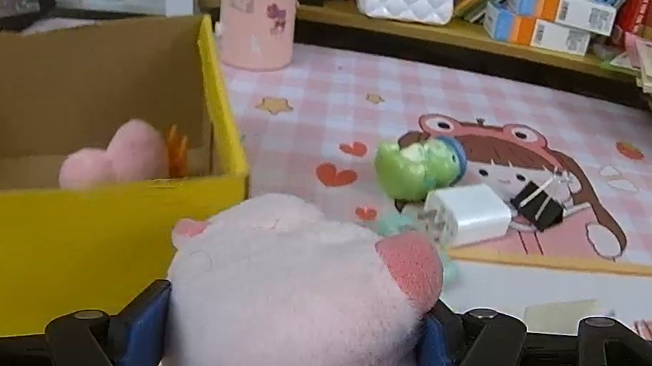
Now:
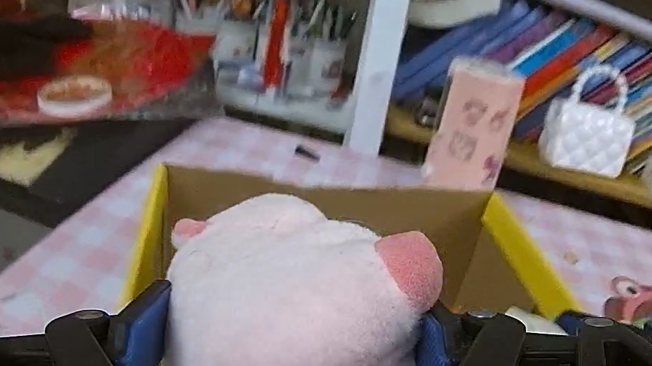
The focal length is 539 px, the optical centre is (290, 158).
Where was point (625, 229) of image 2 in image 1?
[457, 75]
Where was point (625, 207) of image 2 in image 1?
[458, 52]
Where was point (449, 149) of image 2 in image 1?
[231, 4]
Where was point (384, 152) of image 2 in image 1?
hidden
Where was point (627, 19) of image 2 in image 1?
out of view
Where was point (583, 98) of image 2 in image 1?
out of view
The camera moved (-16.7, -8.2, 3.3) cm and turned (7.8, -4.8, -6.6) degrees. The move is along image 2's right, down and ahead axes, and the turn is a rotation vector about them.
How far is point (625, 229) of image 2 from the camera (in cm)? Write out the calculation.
Match in image 1: (457, 75)
Lens distortion: too large to triangulate
Depth ≈ 59.6 cm
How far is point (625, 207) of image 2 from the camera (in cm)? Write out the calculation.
Match in image 1: (458, 52)
Lens distortion: too large to triangulate
Depth ≈ 63.8 cm
